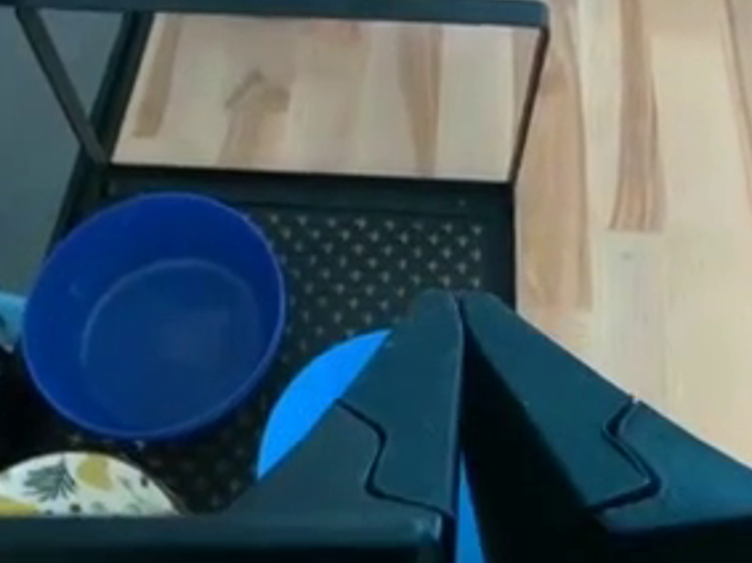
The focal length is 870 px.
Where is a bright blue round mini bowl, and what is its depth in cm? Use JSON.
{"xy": [158, 298], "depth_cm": 44.1}
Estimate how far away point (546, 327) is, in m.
0.447
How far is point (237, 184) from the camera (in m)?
0.489
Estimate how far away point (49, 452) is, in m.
0.398
